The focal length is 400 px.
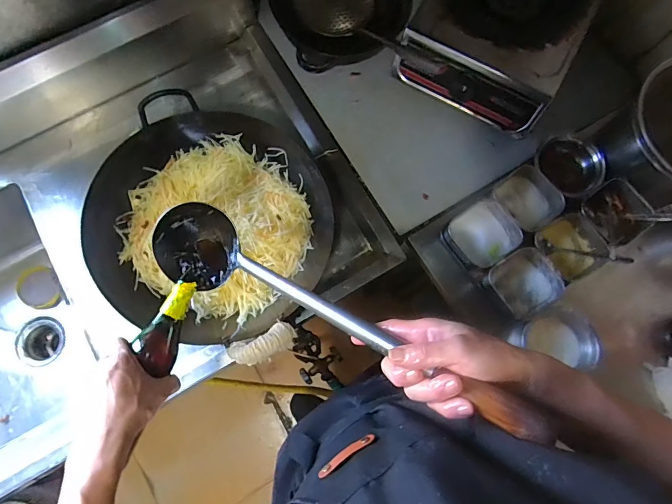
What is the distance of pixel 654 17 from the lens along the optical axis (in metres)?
0.81

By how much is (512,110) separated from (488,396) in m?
0.61

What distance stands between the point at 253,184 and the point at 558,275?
0.56 metres

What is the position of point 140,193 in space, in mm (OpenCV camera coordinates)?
(-347, -103, 707)

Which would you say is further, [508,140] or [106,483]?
[508,140]

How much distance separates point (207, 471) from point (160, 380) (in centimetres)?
128.7

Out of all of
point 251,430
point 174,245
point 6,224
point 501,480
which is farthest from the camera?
point 251,430

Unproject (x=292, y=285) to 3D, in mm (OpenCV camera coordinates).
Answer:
(-52, 40, 479)

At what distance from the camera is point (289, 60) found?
2.779 ft

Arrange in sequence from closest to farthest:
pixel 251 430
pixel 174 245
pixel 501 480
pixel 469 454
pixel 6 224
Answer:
pixel 501 480, pixel 469 454, pixel 174 245, pixel 6 224, pixel 251 430

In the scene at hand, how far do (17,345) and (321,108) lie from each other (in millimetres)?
931

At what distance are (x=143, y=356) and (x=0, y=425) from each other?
0.77 metres

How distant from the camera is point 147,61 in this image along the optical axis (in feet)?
2.74

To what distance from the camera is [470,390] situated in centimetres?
35.4

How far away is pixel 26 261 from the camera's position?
3.560 feet

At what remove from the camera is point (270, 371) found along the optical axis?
158.3 cm

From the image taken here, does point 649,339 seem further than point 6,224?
No

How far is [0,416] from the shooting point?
968mm

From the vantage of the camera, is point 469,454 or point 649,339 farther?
point 649,339

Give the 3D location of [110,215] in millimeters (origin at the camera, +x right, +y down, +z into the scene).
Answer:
(-372, -61, 657)

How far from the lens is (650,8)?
0.81m

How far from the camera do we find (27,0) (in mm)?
650

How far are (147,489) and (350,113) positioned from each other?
1.54m
